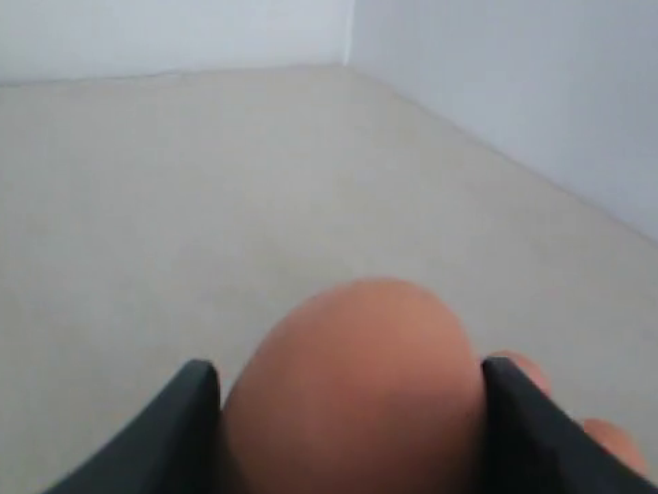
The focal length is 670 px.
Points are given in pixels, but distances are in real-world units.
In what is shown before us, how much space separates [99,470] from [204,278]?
340 millimetres

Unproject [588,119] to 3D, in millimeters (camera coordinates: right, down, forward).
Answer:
(219, -107, 561)

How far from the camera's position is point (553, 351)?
0.40 m

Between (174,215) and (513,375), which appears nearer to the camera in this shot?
(513,375)

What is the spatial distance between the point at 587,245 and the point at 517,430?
0.46 m

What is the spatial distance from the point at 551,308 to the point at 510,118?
261 millimetres

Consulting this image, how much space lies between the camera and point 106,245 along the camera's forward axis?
0.44 meters

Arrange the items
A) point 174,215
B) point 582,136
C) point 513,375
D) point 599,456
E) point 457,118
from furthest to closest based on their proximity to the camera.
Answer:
point 457,118 → point 582,136 → point 174,215 → point 513,375 → point 599,456

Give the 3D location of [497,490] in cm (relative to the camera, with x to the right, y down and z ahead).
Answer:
(2.6, 3.7, 10.4)

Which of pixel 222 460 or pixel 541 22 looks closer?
pixel 222 460

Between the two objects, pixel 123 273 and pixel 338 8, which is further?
pixel 338 8

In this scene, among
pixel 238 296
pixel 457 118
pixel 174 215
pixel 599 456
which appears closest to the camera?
pixel 599 456

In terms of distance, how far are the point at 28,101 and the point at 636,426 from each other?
0.56 metres

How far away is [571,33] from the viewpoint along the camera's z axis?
557 millimetres

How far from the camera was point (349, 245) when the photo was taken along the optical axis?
47.4cm

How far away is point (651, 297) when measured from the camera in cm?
46.1

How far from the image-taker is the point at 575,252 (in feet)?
1.65

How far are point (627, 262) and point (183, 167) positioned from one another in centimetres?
35.3

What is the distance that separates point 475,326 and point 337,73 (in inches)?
19.46

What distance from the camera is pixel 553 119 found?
592 millimetres

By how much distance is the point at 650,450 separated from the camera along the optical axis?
1.104 feet

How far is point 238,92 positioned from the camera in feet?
2.35

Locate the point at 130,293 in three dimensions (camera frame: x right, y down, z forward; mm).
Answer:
(-116, 27, 401)
